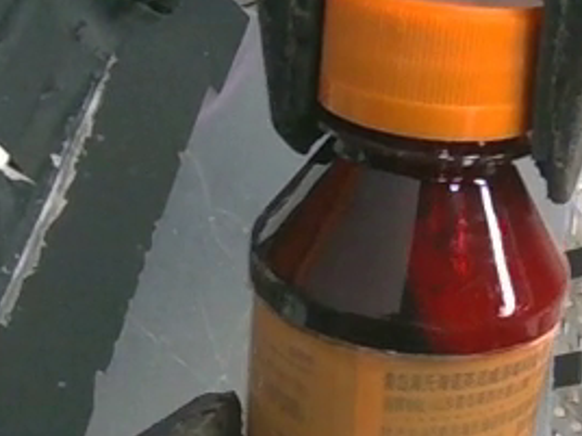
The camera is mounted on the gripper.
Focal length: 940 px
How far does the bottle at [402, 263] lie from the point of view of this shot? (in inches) 4.4 in.
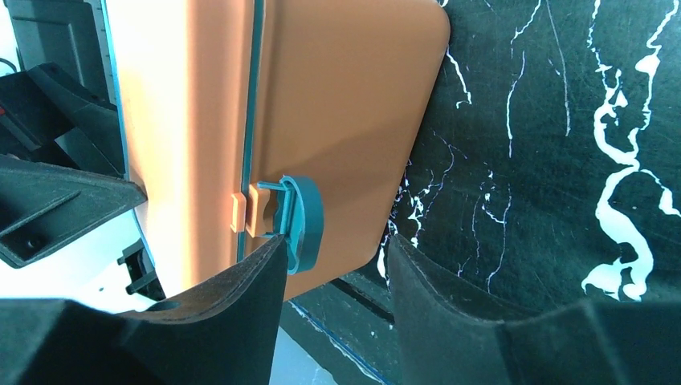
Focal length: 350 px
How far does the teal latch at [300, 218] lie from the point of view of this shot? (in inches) 6.2 in.
